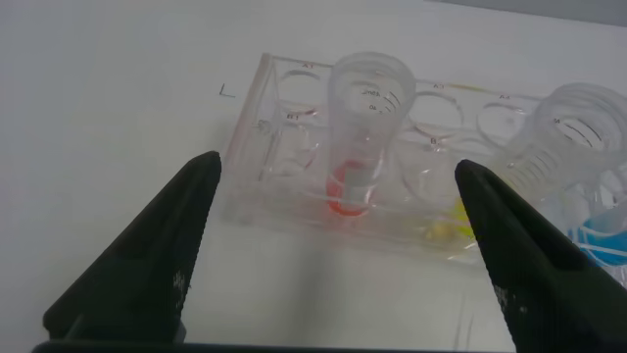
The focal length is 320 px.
**Question:** Give the depth of the point at <521, 268> relative to the camera.
**Answer:** 8.0 centimeters.

**Question:** In this picture, how far from the camera is the point at <425, 209>?
**Answer:** 21.2 centimeters.

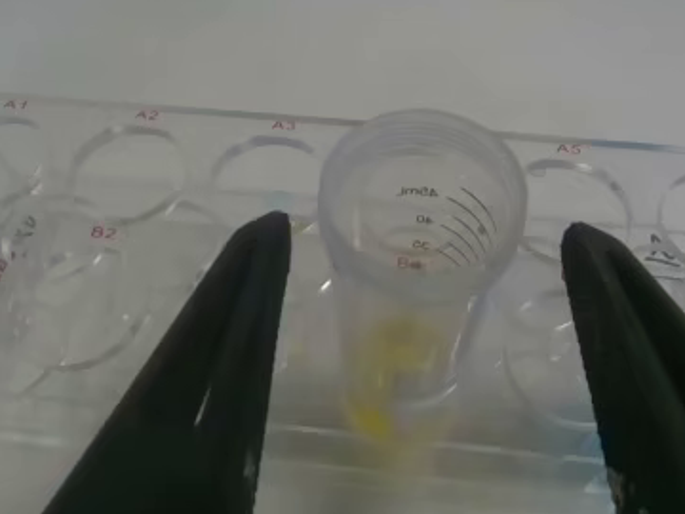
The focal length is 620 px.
**Question:** Give the depth of the point at <573, 461> relative to the camera.
**Answer:** 18.1 centimeters.

**Question:** In this picture, how far from the camera is the point at <303, 345>?
**Answer:** 20.0 centimeters.

